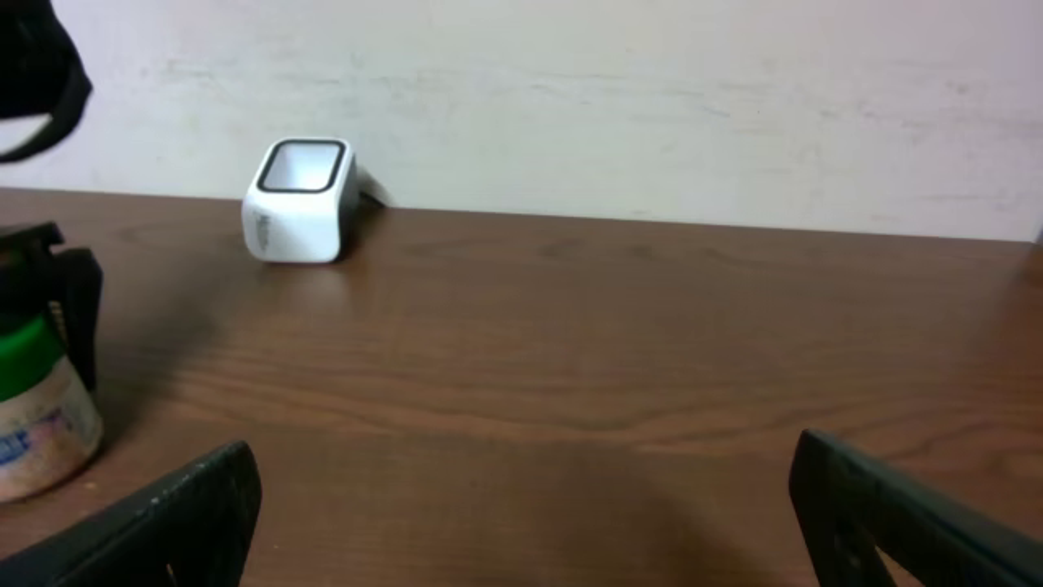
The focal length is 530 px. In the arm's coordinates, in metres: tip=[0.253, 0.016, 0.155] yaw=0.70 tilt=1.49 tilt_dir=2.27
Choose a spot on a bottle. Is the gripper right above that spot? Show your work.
Bottle: at (35, 414)
Where the gripper would land: below the image
Gap right in the image ≈ -0.236 m
Gap up in the image ≈ 0.127 m
Image right, in the arm's axes = (cos(yaw), sin(yaw)) = (cos(0.70), sin(0.70)) = (0.765, 0.644)
Image up, in the arm's axes = (-sin(yaw), cos(yaw)) = (-0.644, 0.765)
Move = gap right × image right + gap up × image up = -0.236 × (0.765, 0.644) + 0.127 × (-0.644, 0.765) = (-0.262, -0.055) m
Goal = tip + move = (0.253, 0.016) + (-0.262, -0.055) = (-0.009, -0.039) m
Distance to move = √((-0.262)² + (-0.055)²) = 0.268 m
Lined up (within 0.02 m)? 0.268 ≥ 0.02, so no
